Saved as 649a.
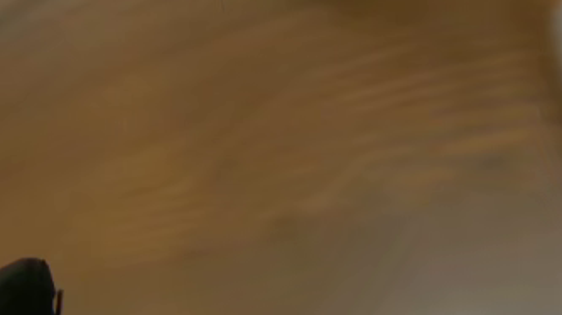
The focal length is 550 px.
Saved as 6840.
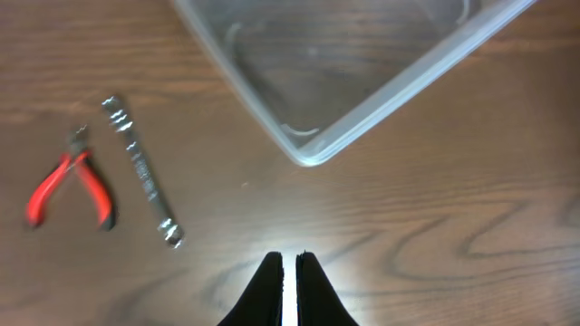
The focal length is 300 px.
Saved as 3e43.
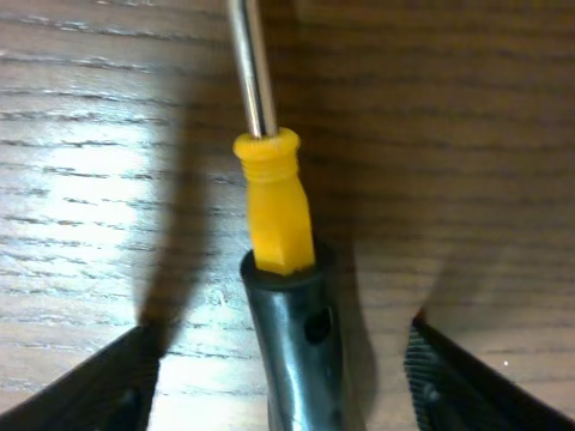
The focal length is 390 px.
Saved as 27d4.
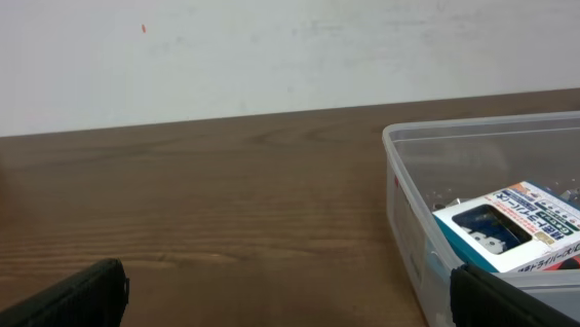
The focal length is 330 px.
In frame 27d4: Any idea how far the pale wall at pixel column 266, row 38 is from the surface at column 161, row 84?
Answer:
0.203 meters
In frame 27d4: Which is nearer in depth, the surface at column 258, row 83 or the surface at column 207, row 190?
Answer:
the surface at column 207, row 190
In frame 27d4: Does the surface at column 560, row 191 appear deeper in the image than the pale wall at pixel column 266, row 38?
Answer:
nope
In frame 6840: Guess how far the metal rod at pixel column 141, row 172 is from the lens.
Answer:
0.311 meters
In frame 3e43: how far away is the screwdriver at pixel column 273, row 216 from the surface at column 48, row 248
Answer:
0.054 meters
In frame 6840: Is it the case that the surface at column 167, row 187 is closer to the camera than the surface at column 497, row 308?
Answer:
yep
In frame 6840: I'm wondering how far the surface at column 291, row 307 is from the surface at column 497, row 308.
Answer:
0.258 meters
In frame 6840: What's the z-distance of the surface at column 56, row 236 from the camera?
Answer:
0.302 meters
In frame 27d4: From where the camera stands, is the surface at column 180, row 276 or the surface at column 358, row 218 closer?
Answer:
the surface at column 180, row 276
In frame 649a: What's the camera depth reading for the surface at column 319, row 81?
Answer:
0.385 meters
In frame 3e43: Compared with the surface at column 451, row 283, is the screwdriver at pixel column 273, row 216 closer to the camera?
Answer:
yep
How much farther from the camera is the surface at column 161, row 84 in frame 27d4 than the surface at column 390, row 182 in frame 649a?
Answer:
0.220 meters
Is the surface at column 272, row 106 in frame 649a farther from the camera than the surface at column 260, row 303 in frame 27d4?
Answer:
yep
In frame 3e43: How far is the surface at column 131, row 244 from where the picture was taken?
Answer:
0.083 meters
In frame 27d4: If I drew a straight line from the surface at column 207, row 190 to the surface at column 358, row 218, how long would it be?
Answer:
0.194 meters
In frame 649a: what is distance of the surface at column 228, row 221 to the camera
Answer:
0.404 meters
